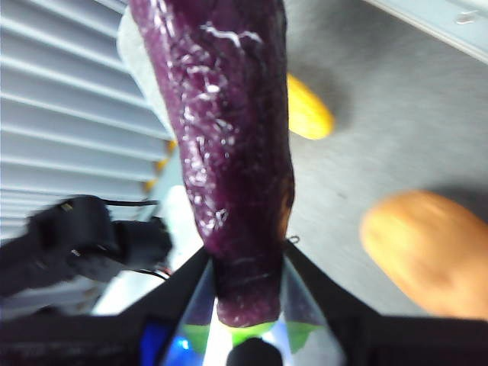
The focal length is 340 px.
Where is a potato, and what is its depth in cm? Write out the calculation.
Pixel: (427, 252)
Edges: (423, 190), (423, 309)
Span in pixels = 309 − 190 = 119 px
True span ≈ 7.0 cm
Distance from the camera = focal length × true span / span in pixels = 340 × 7.0 / 119 = 20.0 cm
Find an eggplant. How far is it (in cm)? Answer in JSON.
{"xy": [229, 129], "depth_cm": 8.6}
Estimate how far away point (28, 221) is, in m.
0.33
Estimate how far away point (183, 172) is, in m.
0.10
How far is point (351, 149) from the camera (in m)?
0.28
